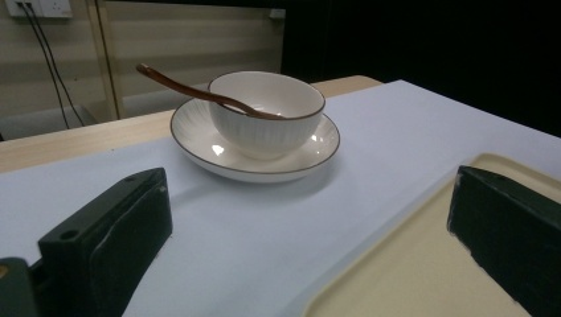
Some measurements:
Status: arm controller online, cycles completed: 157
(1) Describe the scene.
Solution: A white bowl with a brown spoon in it sits on a matching plate on a white-covered table. A cream tray lies to the right, and the dark gripper jaws show on both sides. Behind the table there are cables plugged into a wall socket.
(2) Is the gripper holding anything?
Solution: No, the gripper is open and holding nothing.
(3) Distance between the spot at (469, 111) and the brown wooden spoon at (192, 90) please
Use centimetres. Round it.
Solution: 54 centimeters.
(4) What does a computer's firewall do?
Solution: Filters network traffic
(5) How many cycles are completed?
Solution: 157 cycles
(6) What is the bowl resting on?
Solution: The bowl is resting on a white plate with a dark rim.
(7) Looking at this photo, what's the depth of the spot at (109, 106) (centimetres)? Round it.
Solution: 135 centimeters.
